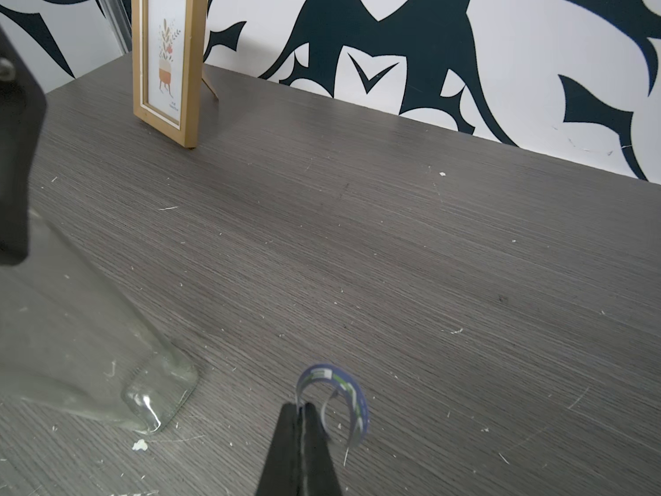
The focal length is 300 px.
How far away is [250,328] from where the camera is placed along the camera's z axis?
10.54 inches

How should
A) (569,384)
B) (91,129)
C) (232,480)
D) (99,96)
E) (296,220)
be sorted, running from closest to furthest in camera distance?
1. (232,480)
2. (569,384)
3. (296,220)
4. (91,129)
5. (99,96)

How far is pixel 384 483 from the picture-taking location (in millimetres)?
206

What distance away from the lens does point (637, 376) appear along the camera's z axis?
258 millimetres

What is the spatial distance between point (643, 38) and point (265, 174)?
0.43 metres

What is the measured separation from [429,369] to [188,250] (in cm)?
26.4

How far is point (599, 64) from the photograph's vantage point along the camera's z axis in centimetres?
36.5

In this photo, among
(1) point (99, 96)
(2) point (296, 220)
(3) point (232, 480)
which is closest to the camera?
(3) point (232, 480)

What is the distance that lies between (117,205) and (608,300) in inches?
21.26

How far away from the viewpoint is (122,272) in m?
0.30

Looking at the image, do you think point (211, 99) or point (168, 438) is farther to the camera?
point (211, 99)

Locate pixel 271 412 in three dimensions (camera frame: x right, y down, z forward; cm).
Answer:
(-4.7, 11.8, 22.8)

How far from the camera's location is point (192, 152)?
427 mm

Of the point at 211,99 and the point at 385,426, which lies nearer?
the point at 385,426

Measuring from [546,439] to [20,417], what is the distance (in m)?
0.40

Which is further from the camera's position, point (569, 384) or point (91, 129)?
point (91, 129)

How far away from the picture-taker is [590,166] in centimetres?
42.4

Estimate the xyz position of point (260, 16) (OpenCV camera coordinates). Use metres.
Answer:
(-0.125, -0.378, 0.509)

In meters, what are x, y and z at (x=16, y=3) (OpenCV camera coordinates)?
(-0.582, -0.422, 0.495)

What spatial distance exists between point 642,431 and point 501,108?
36.1cm

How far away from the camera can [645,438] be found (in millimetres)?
231

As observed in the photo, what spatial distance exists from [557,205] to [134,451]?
1.586ft

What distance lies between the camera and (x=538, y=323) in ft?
0.92
